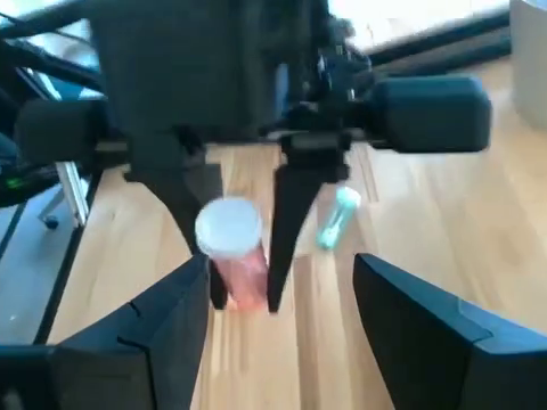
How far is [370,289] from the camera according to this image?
0.095 m

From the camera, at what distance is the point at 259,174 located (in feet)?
1.610

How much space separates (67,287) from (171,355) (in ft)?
1.625

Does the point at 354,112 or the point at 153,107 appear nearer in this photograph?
the point at 153,107

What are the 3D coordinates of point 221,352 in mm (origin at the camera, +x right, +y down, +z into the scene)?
(-52, 147, 363)

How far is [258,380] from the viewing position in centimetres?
33.7

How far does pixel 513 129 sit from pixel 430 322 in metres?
0.424

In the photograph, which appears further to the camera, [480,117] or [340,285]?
[340,285]

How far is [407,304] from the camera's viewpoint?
0.257ft

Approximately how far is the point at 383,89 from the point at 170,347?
0.427ft

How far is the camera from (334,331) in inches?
13.50

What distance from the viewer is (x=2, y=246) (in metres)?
1.975

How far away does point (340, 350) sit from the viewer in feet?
1.090

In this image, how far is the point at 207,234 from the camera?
0.139 meters

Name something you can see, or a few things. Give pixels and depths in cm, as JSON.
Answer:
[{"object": "pink bottle", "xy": [230, 256], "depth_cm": 13.8}]

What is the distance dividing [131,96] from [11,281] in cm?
215.6

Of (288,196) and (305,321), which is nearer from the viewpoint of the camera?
(288,196)

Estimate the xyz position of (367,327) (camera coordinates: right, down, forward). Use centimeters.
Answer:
(2.5, 3.2, 9.8)
